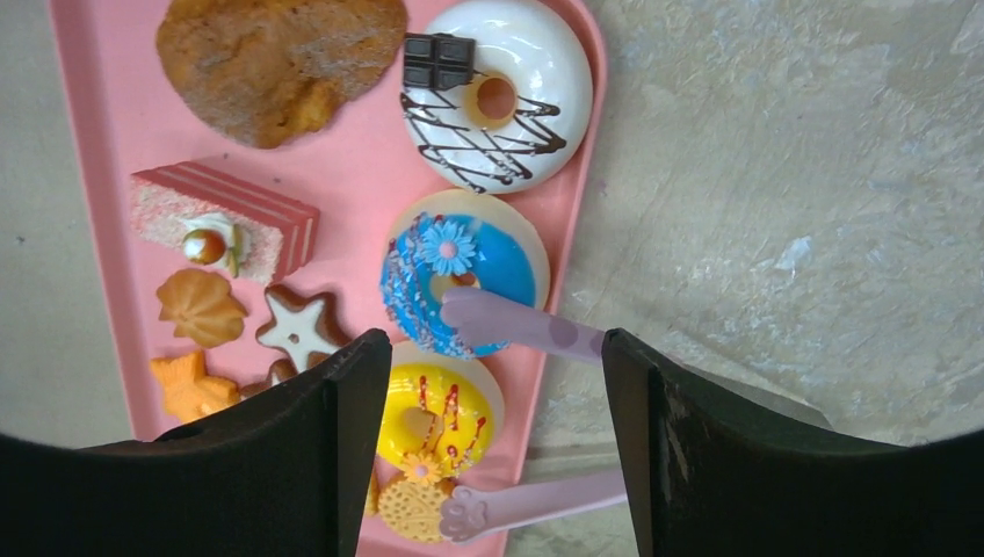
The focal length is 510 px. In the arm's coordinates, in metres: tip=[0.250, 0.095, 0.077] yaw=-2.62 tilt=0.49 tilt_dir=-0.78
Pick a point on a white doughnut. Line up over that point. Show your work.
White doughnut: at (493, 156)
Spot straight below the gripper: (512, 284)
Gap right in the image ~ -0.007 m
Gap up in the image ~ 0.046 m
Image right, in the arm's axes = (cos(yaw), sin(yaw)) = (cos(-2.62), sin(-2.62)) = (-0.867, -0.498)
Image up, in the arm's axes = (-sin(yaw), cos(yaw)) = (0.498, -0.867)
Move = gap right * image right + gap up * image up = -0.007 * (-0.867, -0.498) + 0.046 * (0.498, -0.867) = (0.029, -0.036) m
Target = tip + move = (0.250, 0.095) + (0.029, -0.036) = (0.279, 0.059) m
Distance to move = sqrt(0.029**2 + (-0.036)**2) = 0.046 m
Lined up before the move (within 0.02 m)? 0.046 >= 0.02, so no
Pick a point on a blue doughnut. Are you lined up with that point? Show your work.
Blue doughnut: at (490, 255)
Spot straight below the gripper: (512, 284)
Gap right in the image ~ -0.008 m
Gap up in the image ~ 0.012 m
Image right, in the arm's axes = (cos(yaw), sin(yaw)) = (cos(-2.62), sin(-2.62)) = (-0.867, -0.498)
Image up, in the arm's axes = (-sin(yaw), cos(yaw)) = (0.498, -0.867)
Move = gap right * image right + gap up * image up = -0.008 * (-0.867, -0.498) + 0.012 * (0.498, -0.867) = (0.013, -0.006) m
Target = tip + move = (0.250, 0.095) + (0.013, -0.006) = (0.263, 0.089) m
Distance to move = sqrt(0.013**2 + (-0.006)**2) = 0.014 m
Lined up (within 0.02 m)? 0.014 < 0.02, so yes
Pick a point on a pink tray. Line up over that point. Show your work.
Pink tray: at (138, 130)
Spot straight below the gripper: (512, 284)
Gap right in the image ~ -0.173 m
Gap up in the image ~ 0.048 m
Image right, in the arm's axes = (cos(yaw), sin(yaw)) = (cos(-2.62), sin(-2.62)) = (-0.867, -0.498)
Image up, in the arm's axes = (-sin(yaw), cos(yaw)) = (0.498, -0.867)
Move = gap right * image right + gap up * image up = -0.173 * (-0.867, -0.498) + 0.048 * (0.498, -0.867) = (0.174, 0.045) m
Target = tip + move = (0.250, 0.095) + (0.174, 0.045) = (0.424, 0.140) m
Distance to move = sqrt(0.174**2 + 0.045**2) = 0.180 m
Lined up before the move (within 0.02 m)? 0.180 >= 0.02, so no
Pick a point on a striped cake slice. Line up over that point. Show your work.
Striped cake slice: at (182, 190)
Spot straight below the gripper: (512, 284)
Gap right in the image ~ -0.131 m
Gap up in the image ~ 0.029 m
Image right, in the arm's axes = (cos(yaw), sin(yaw)) = (cos(-2.62), sin(-2.62)) = (-0.867, -0.498)
Image up, in the arm's axes = (-sin(yaw), cos(yaw)) = (0.498, -0.867)
Move = gap right * image right + gap up * image up = -0.131 * (-0.867, -0.498) + 0.029 * (0.498, -0.867) = (0.128, 0.040) m
Target = tip + move = (0.250, 0.095) + (0.128, 0.040) = (0.378, 0.135) m
Distance to move = sqrt(0.128**2 + 0.040**2) = 0.134 m
Lined up before the move (within 0.02 m)? 0.134 >= 0.02, so no
